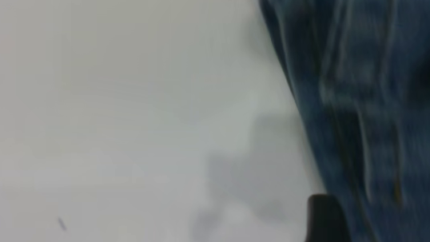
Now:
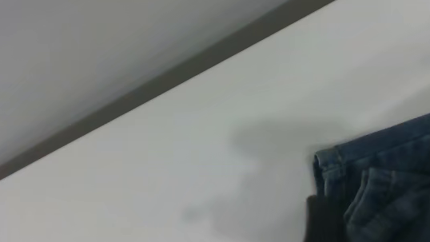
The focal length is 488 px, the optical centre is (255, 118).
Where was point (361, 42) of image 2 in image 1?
out of view
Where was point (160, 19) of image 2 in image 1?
out of view
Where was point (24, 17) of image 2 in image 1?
out of view
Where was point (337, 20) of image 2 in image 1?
out of view
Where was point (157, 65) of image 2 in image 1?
out of view
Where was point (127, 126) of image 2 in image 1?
out of view
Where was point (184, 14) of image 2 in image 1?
out of view
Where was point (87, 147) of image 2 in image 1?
out of view
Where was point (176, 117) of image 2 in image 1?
out of view
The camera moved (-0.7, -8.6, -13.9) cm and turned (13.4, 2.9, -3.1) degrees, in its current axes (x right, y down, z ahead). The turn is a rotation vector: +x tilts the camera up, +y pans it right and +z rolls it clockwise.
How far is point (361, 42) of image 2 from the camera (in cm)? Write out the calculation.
In image 1: out of view, so can't triangulate
Estimated depth ≈ 35.9 cm
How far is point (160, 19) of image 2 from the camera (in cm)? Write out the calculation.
In image 1: out of view, so can't triangulate
Estimated depth ≈ 37.0 cm
